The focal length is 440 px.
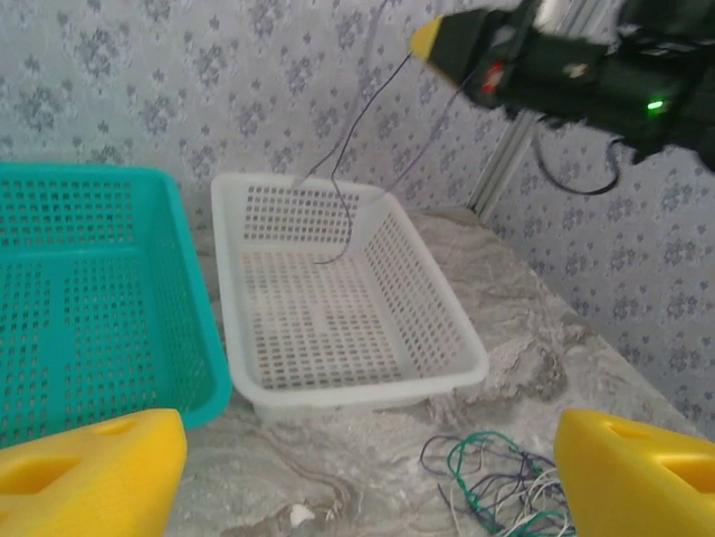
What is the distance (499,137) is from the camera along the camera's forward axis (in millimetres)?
877

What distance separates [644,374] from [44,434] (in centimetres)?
85.1

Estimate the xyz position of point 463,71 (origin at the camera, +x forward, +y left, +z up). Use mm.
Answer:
(334, -77, 152)

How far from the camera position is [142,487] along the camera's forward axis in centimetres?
7.9

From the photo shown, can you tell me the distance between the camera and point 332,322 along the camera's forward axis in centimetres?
56.7

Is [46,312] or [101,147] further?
[101,147]

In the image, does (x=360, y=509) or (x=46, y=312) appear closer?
(x=360, y=509)

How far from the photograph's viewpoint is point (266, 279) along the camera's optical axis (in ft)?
1.936

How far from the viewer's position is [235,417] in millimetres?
441

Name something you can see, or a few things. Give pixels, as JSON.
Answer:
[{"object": "dark cable", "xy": [341, 190]}]

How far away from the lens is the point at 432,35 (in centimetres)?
34.0

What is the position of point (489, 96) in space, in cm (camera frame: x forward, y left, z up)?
(31.7, -9.2, 12.5)

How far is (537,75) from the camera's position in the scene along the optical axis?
312mm

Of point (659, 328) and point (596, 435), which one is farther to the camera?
point (659, 328)

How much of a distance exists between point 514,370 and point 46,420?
0.541 meters

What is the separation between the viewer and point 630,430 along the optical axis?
0.260 ft

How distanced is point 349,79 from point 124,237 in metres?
0.370

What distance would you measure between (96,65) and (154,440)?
0.509 meters
